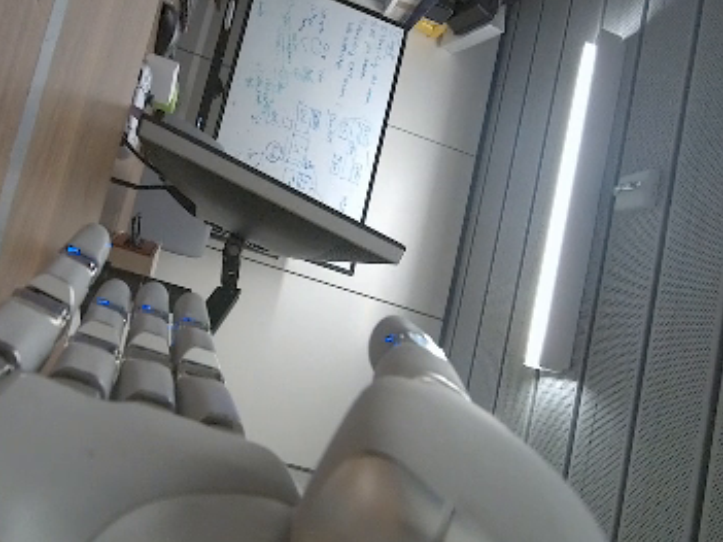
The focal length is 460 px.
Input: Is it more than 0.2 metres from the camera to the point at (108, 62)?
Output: yes
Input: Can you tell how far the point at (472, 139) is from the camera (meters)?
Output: ~2.70 metres
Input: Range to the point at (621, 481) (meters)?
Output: ~1.62 metres
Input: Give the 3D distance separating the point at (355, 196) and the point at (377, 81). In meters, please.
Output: ~0.51 metres
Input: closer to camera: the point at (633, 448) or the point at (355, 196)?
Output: the point at (633, 448)
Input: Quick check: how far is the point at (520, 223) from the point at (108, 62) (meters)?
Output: ~2.12 metres
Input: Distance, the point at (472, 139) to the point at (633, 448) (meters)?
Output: ~1.59 metres
